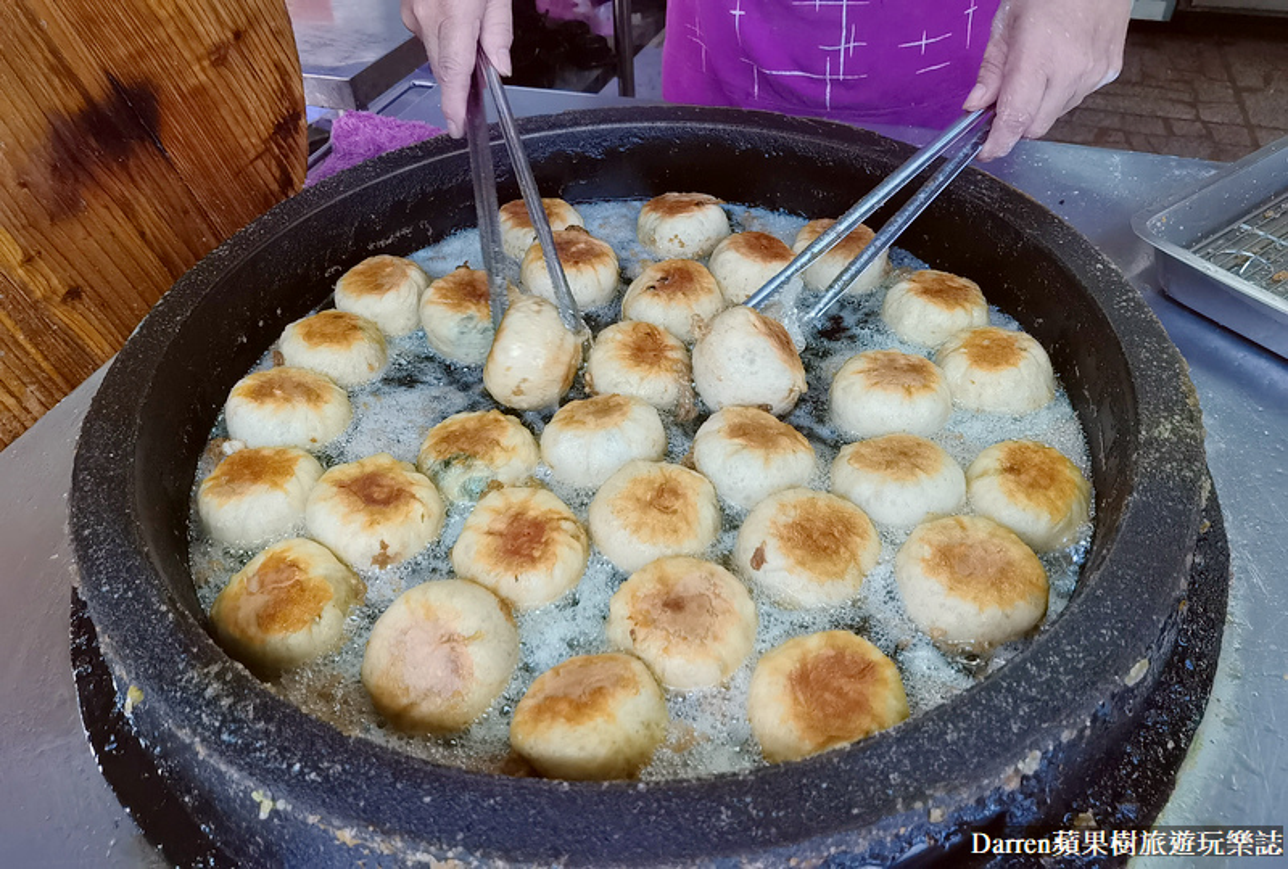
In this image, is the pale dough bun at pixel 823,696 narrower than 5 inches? yes
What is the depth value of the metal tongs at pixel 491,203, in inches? It's about 30.8 inches away.
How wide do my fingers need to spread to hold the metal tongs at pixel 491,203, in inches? The metal tongs at pixel 491,203: about 1.6 inches.
